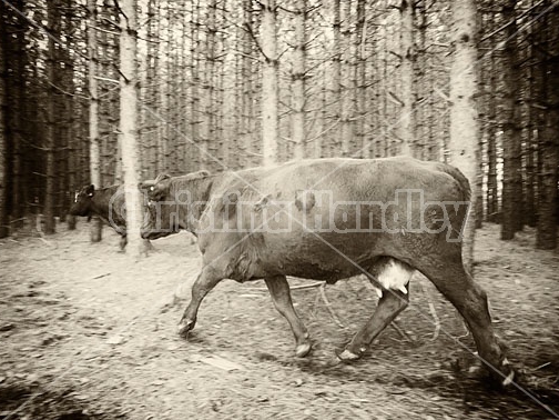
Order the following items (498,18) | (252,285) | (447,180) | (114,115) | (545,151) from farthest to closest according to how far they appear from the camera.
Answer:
(114,115) > (498,18) > (545,151) > (252,285) > (447,180)

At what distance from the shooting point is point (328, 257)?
4.51 meters

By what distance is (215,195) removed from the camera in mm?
5627

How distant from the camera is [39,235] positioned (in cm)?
1341

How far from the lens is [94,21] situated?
10.1 m

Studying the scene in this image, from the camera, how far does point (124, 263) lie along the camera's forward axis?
903cm

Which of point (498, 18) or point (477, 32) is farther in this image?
point (498, 18)

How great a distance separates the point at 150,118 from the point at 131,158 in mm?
17469

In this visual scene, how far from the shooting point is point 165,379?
4047mm

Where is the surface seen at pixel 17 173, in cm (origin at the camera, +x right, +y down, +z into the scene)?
(-1022, -140, 1471)

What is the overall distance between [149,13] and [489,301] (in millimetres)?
12018

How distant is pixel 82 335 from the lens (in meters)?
5.11

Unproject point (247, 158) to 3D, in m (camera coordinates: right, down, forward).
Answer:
(-2.24, -3.65, 26.63)

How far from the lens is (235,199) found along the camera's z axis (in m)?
5.33

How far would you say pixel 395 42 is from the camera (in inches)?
672

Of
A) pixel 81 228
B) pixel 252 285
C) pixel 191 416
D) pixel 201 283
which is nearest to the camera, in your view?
pixel 191 416

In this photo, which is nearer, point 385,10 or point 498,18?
point 385,10

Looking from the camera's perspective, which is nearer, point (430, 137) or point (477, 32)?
point (477, 32)

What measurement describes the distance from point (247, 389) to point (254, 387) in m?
0.09

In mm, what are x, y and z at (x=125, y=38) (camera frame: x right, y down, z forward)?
(-3492, -3894, 8574)

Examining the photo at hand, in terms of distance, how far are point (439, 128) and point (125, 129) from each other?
698 inches

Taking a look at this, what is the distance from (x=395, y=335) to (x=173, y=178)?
4259 mm

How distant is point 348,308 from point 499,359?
8.56ft
